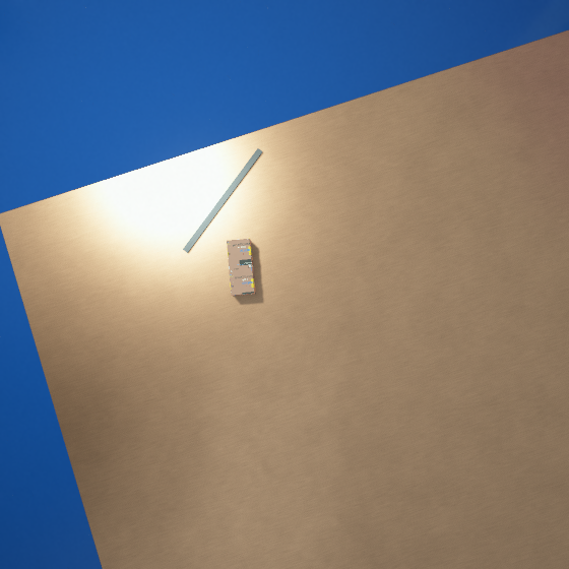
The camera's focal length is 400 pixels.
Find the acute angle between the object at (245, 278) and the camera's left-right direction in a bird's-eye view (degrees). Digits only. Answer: 85
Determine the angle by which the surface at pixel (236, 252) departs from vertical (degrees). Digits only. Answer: 90
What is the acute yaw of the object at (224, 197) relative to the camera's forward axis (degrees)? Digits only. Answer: 40
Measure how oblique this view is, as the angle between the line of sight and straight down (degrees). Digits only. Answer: 3
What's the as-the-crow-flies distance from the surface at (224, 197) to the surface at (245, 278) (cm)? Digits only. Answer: 15.3
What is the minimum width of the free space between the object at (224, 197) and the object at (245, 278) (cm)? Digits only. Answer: 4.8
